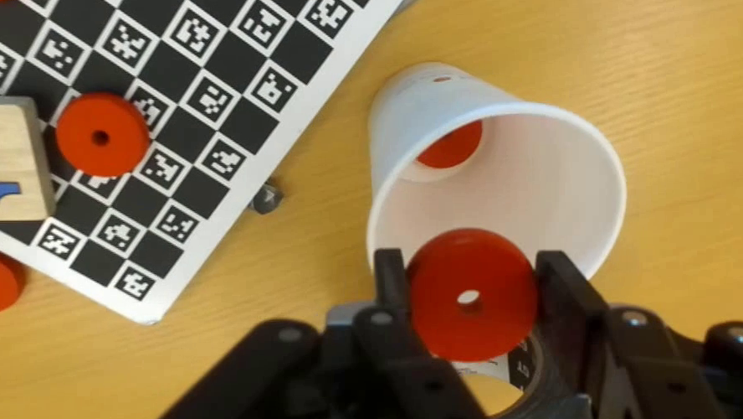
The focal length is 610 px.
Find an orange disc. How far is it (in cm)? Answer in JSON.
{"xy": [473, 310], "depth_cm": 16.6}
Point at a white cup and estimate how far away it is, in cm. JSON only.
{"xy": [534, 185], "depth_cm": 25.9}
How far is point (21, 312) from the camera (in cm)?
32.2
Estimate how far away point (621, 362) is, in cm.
10.7
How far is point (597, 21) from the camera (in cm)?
29.2
